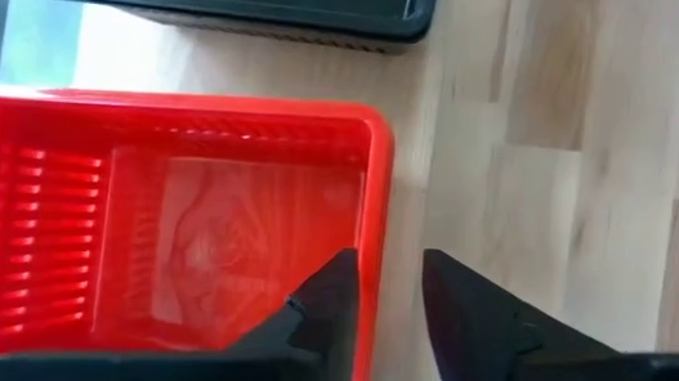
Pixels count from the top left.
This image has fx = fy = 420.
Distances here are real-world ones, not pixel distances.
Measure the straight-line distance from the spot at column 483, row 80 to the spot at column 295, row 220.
0.127 m
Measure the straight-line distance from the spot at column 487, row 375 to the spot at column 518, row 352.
0.012 m
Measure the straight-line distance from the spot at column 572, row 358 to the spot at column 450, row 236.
0.172 m
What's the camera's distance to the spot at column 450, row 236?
0.224 m
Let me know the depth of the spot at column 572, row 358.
0.054 m
